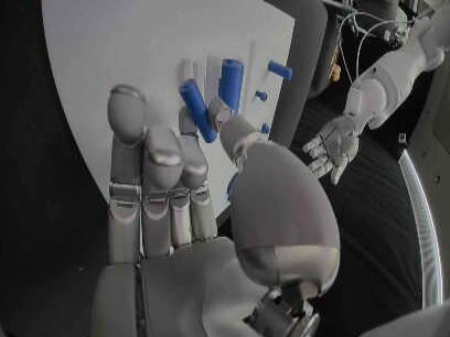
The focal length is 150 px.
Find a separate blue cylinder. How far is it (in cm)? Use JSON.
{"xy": [231, 83], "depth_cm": 15.4}
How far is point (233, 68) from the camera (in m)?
0.145
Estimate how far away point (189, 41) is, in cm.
12.7
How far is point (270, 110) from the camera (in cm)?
34.2
